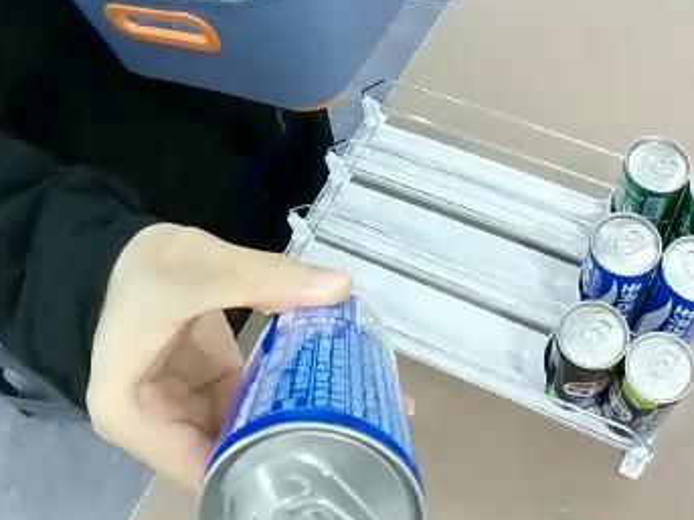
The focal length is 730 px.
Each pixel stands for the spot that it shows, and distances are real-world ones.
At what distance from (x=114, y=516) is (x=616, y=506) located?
50.97 inches

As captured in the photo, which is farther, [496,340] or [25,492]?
[25,492]

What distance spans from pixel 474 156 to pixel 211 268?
0.49m

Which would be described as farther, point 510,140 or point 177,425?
point 510,140

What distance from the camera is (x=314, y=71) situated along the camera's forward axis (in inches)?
15.26

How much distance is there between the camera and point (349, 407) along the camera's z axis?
16.9cm

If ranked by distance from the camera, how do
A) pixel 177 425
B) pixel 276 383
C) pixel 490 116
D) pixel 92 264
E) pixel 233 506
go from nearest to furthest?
pixel 233 506 < pixel 276 383 < pixel 177 425 < pixel 92 264 < pixel 490 116

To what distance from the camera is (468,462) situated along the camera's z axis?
1.916ft

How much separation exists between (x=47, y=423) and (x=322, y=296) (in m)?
1.62

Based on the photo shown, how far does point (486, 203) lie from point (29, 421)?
1.42 meters

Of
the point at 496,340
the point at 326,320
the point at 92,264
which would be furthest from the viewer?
the point at 496,340

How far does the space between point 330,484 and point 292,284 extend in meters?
0.10

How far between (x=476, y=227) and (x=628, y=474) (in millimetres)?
264

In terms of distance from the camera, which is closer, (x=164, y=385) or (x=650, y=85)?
(x=164, y=385)

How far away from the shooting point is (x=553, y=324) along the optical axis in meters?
0.62

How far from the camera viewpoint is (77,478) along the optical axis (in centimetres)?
158.0

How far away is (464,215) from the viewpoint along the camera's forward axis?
685mm

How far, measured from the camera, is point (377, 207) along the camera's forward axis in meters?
0.70

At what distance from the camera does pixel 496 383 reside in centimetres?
60.2

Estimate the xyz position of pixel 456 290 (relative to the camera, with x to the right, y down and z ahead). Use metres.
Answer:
(0.098, 0.027, 0.651)

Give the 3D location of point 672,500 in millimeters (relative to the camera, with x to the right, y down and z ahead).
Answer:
(271, 195, 537)

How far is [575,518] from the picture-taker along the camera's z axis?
54.7 cm

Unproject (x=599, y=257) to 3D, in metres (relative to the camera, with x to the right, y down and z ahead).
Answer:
(0.180, -0.003, 0.498)
